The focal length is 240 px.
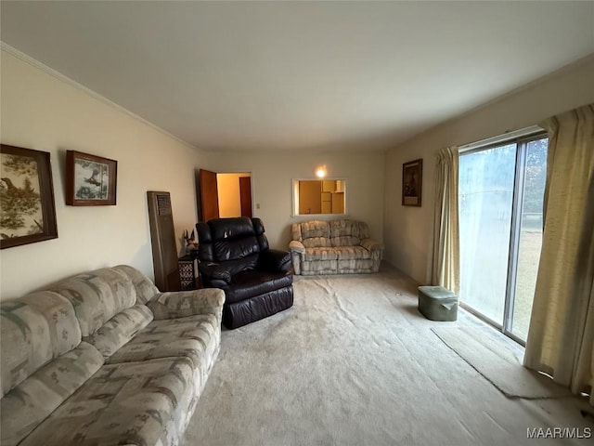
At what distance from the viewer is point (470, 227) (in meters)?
2.98

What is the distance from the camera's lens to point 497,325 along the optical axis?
253cm

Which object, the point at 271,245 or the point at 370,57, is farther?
the point at 271,245

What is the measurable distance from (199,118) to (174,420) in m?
2.75

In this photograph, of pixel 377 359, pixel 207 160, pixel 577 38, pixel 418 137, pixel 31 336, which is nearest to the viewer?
pixel 31 336

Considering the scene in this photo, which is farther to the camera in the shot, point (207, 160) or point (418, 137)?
point (207, 160)

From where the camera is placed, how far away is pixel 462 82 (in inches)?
77.0

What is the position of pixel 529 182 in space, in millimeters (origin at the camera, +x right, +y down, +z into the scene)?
(2131, -370, 2205)

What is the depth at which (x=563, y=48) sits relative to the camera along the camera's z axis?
1.51 meters

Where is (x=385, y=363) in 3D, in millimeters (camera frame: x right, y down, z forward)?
(752, 1193, 2041)

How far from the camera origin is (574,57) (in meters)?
1.61

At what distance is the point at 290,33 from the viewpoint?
4.35 feet

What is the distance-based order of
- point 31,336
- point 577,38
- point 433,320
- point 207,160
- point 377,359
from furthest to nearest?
point 207,160, point 433,320, point 377,359, point 577,38, point 31,336

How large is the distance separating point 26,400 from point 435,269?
3842 millimetres

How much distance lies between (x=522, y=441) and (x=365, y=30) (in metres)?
2.49

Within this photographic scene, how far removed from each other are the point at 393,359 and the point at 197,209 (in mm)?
4033

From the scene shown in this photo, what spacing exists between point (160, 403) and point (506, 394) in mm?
2239

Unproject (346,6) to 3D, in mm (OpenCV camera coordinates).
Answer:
(234, -1021, 1133)

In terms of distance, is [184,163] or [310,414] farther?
[184,163]

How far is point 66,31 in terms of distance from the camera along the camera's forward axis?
1.28 metres

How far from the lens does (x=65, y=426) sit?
1.08m

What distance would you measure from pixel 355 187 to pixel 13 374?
5.12 meters

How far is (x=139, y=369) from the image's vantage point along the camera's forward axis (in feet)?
4.73
